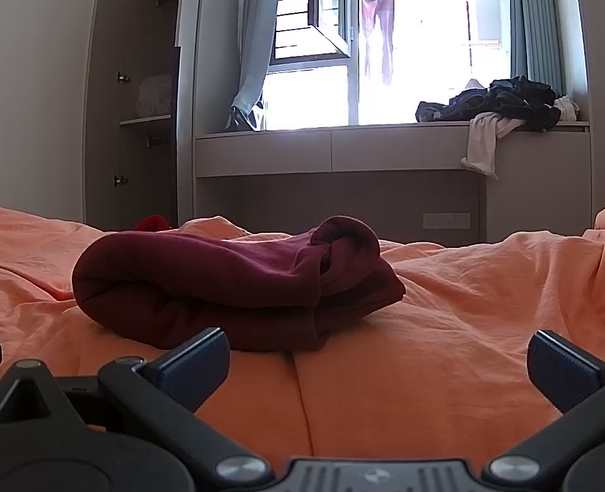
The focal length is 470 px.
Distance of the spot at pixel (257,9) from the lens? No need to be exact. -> 249 cm
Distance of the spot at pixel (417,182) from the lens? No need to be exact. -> 243 cm
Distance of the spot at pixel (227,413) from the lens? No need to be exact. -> 30 cm
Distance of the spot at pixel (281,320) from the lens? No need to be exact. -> 33 cm
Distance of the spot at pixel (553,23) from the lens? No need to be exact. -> 200 cm
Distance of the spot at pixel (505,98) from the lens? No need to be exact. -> 178 cm
